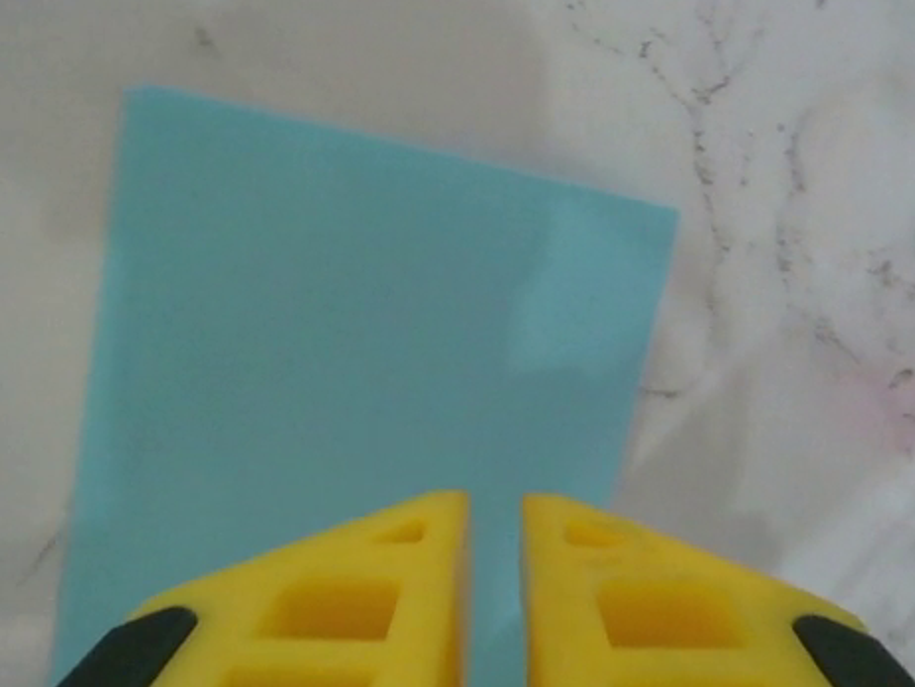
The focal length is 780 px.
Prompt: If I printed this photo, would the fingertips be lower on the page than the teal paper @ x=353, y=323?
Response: Yes.

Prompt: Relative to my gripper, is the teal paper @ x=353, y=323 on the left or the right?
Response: Left.

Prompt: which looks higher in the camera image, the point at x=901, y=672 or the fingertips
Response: The fingertips.

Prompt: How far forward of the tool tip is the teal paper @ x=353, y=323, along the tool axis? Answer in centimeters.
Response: 3 cm.

